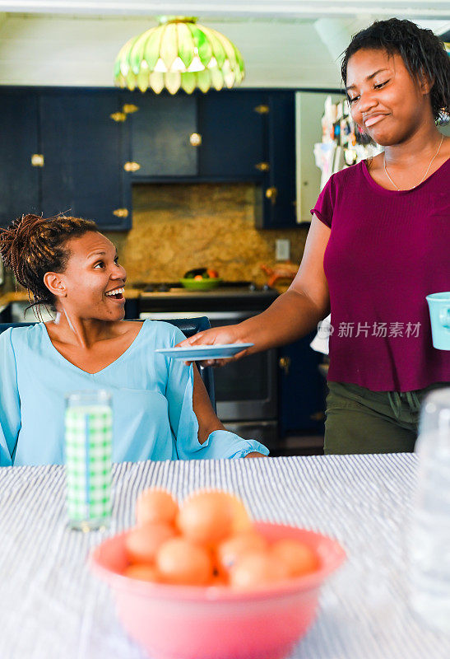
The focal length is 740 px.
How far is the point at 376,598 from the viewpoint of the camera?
2.57 feet

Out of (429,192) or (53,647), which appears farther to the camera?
(429,192)

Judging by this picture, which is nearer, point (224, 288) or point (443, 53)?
point (443, 53)

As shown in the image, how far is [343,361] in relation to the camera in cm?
164

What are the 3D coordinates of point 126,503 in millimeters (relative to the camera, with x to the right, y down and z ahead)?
(-148, 261, 1115)

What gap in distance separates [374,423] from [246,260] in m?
3.33

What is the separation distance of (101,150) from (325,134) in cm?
134

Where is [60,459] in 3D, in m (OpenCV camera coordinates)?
(-0.36, 0.28, 1.61)

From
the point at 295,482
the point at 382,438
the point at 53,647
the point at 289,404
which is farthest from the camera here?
the point at 289,404

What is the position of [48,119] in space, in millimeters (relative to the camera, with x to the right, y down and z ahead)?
(-1029, -1222, 4316)

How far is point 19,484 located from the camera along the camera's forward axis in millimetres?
1233

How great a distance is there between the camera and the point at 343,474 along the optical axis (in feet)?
4.13

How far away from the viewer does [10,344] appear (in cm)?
172

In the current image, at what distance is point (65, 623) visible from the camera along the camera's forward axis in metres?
0.73

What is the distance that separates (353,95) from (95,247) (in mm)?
703

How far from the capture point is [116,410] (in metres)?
1.65

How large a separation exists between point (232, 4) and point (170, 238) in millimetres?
2882

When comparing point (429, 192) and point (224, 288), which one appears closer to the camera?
point (429, 192)

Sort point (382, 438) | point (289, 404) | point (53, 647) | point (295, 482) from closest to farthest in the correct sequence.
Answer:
point (53, 647)
point (295, 482)
point (382, 438)
point (289, 404)

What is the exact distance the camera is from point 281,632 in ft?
2.12

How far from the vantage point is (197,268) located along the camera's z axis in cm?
480

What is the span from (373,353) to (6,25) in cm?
374

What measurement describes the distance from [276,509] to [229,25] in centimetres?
405
